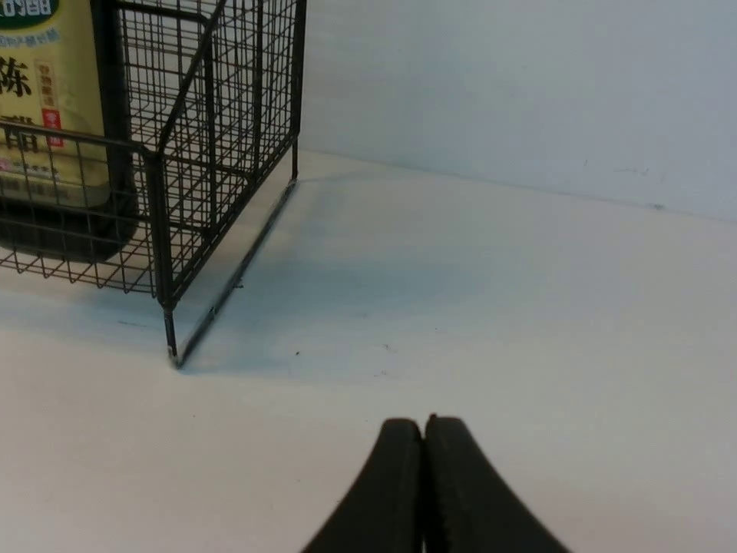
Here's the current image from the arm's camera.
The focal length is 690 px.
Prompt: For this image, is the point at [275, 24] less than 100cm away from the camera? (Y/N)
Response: Y

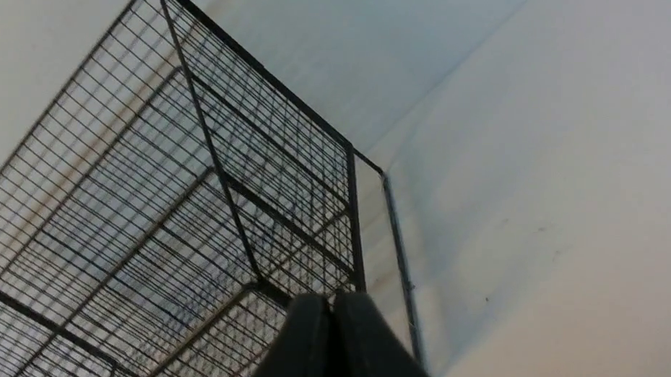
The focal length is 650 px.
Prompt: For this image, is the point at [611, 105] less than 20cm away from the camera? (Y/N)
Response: N

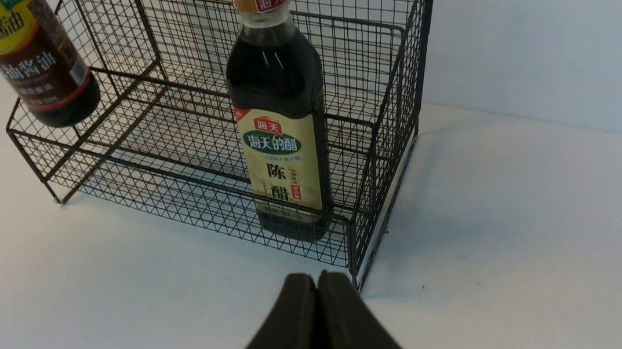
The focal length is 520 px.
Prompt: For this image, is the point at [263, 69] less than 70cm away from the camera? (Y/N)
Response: Y

